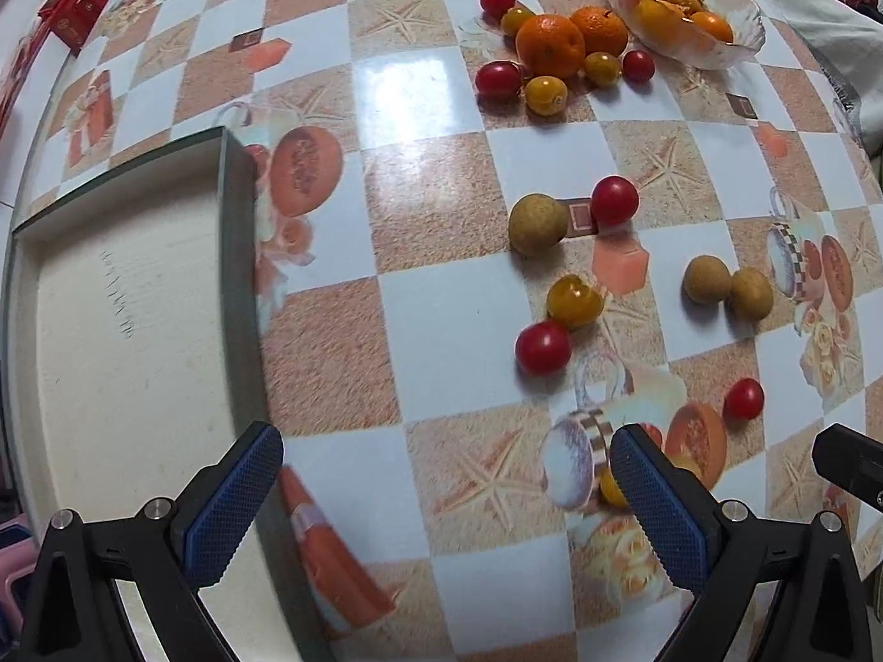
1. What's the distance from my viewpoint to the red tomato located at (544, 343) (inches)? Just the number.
6.0
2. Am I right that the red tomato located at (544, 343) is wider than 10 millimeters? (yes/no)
yes
